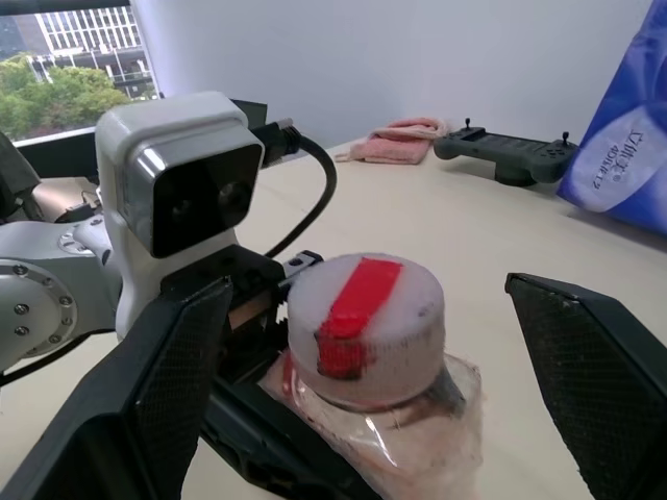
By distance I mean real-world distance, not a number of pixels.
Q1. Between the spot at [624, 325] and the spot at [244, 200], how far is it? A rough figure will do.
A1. approximately 12 centimetres

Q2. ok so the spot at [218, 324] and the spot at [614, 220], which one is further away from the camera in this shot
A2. the spot at [614, 220]

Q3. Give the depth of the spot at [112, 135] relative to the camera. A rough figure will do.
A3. approximately 12 centimetres

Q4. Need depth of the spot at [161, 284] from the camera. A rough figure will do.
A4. approximately 17 centimetres

